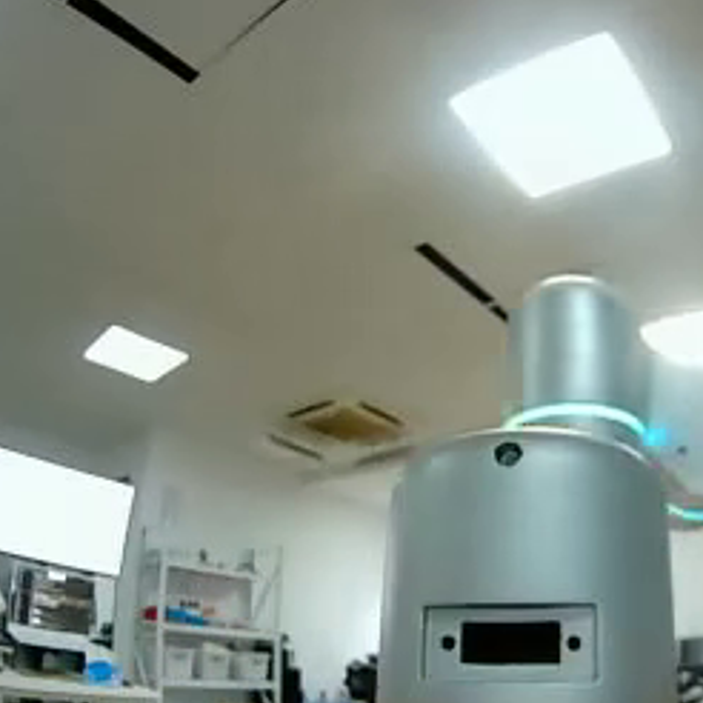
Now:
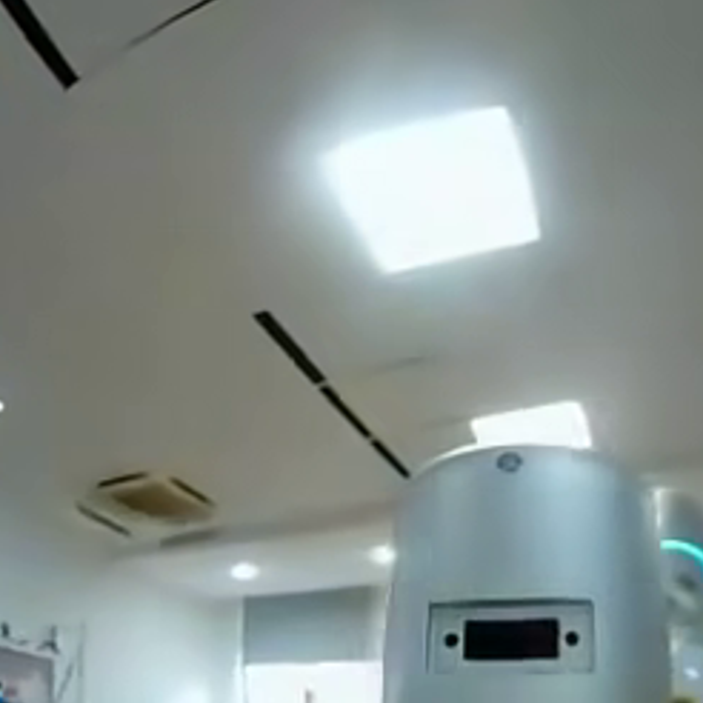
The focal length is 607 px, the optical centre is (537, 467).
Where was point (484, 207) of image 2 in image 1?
[613, 127]
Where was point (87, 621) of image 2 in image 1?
[285, 542]
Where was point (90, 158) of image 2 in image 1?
[230, 136]
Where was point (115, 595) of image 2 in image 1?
[312, 517]
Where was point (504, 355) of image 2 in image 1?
[662, 264]
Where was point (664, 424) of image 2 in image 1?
out of view
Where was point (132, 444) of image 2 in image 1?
[316, 377]
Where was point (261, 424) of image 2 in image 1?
[439, 346]
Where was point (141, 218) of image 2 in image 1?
[291, 178]
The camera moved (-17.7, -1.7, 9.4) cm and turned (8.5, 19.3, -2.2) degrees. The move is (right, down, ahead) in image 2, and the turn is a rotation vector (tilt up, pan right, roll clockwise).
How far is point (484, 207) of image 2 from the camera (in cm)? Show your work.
Match in image 1: (613, 127)
Lens distortion: too large to triangulate
Depth by eye ≈ 185.6 cm
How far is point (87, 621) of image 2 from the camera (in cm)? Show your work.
Match in image 1: (285, 542)
Lens distortion: too large to triangulate
Depth by eye ≈ 372.5 cm
